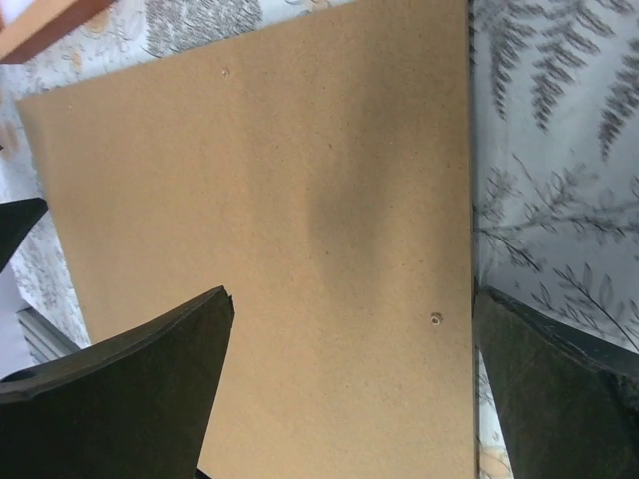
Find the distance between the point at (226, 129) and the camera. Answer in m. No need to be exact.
Close to 0.21 meters.
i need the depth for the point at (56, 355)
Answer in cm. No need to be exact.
I'd say 59 centimeters.
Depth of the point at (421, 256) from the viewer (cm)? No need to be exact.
15 centimeters.
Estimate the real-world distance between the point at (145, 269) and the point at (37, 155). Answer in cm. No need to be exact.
It comes to 18 centimeters.
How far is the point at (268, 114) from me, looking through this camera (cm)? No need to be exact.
Estimated at 19 centimeters.
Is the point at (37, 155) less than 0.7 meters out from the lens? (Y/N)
Y
